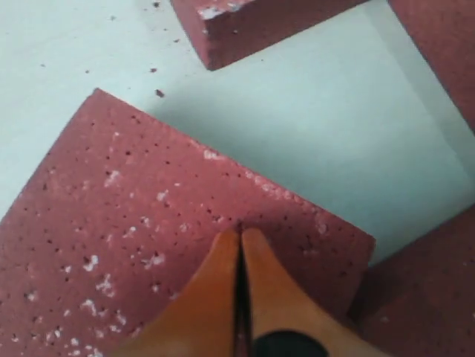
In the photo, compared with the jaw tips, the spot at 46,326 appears lower.
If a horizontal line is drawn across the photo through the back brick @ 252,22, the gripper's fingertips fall below it.
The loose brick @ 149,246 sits 0.030 m from the gripper's fingertips.
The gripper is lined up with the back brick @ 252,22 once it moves 0.006 m right and 0.073 m up.
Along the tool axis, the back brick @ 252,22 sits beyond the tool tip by 0.075 m.
